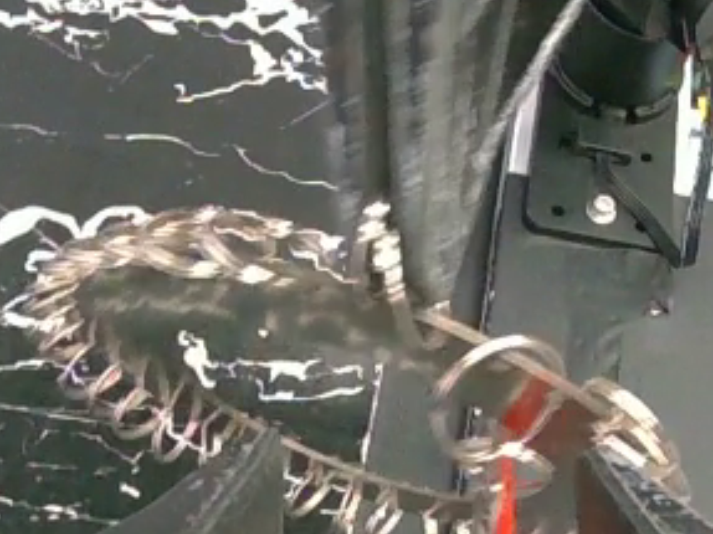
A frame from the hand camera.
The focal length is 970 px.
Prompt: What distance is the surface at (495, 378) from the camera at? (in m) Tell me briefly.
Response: Its depth is about 0.151 meters.

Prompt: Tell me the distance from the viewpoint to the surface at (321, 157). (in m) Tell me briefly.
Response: About 0.470 meters.

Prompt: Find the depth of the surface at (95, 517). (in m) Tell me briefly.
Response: Close to 0.386 meters.

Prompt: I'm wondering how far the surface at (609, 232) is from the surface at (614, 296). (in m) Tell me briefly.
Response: 0.032 meters or so.

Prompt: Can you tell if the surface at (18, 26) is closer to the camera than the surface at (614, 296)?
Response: No

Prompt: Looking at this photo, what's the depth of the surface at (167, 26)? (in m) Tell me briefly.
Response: About 0.506 meters from the camera.

